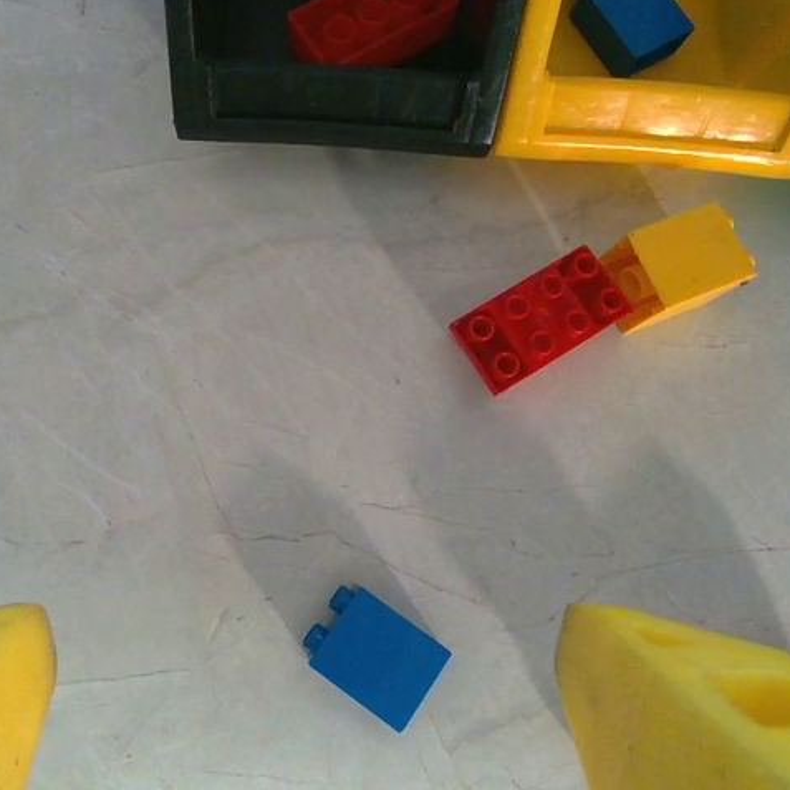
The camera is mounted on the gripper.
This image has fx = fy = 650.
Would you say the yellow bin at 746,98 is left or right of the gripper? right
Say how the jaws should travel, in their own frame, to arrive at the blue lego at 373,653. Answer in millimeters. right by 24 / down by 103 / forward by 91
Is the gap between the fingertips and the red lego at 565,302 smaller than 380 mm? yes
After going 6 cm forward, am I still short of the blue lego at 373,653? yes
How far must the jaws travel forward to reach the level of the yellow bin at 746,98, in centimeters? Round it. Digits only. 19
